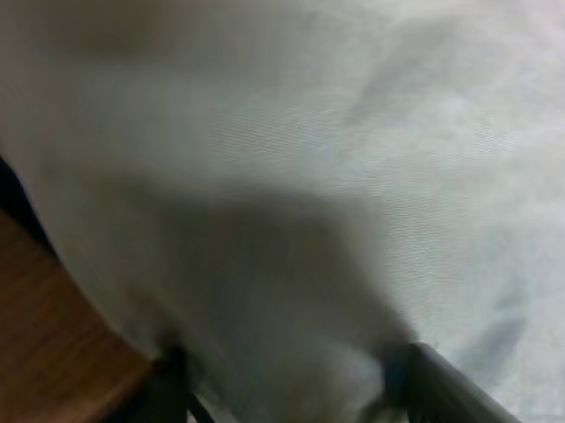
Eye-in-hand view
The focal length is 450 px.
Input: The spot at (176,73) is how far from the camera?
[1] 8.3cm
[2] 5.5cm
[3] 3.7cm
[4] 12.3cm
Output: [4]
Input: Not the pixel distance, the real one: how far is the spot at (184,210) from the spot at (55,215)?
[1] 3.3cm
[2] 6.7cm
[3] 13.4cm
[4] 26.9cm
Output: [1]
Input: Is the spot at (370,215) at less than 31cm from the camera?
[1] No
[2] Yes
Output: [2]
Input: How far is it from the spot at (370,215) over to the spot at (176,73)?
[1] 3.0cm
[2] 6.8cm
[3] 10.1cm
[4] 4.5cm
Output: [2]
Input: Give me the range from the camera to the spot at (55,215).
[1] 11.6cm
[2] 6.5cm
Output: [1]
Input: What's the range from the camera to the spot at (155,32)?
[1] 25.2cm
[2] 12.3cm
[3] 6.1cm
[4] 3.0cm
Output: [2]
